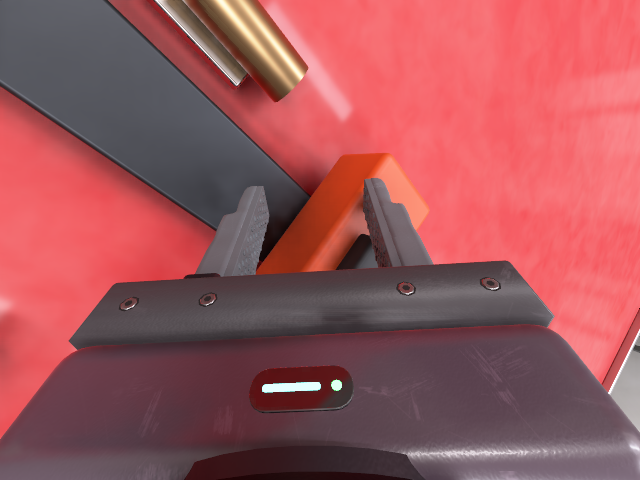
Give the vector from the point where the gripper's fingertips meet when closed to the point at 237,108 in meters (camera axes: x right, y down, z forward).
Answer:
(-0.052, -0.063, 0.027)

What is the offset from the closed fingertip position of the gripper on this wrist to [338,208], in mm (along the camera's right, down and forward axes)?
(14, 5, 8)

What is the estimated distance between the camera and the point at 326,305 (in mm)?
69

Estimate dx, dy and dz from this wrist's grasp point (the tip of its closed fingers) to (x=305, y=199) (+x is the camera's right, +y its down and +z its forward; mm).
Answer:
(-8, -5, 43)

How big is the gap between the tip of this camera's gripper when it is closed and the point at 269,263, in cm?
5.6

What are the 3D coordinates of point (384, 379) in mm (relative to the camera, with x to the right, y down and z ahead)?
(12, 26, 53)

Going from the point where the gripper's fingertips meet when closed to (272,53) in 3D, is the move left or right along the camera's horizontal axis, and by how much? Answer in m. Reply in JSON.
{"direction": "left", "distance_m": 0.023}

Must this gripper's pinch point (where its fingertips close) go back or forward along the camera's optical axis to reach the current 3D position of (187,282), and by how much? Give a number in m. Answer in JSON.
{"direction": "back", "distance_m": 0.083}

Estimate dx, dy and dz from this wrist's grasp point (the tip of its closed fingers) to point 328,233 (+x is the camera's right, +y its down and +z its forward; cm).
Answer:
(0.8, 2.0, 0.1)

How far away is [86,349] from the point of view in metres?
0.064

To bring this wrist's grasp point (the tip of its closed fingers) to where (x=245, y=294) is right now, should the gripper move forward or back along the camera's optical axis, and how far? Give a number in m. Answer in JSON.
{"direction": "back", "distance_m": 0.088}

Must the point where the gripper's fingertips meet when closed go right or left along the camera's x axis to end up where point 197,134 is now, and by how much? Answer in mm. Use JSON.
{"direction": "left", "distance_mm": 66}

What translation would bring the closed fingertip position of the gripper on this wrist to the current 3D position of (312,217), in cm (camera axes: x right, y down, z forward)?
(-0.2, 0.9, 2.2)

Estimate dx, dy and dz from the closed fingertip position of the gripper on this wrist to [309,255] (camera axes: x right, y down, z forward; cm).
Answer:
(-0.3, 3.3, 0.0)

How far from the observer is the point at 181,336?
0.213ft

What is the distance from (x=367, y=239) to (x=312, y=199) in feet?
0.186

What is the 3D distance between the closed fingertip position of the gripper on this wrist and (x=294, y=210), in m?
0.043

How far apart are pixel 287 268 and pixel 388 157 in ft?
0.293

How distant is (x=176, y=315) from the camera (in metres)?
0.070

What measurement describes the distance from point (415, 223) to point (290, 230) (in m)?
0.085
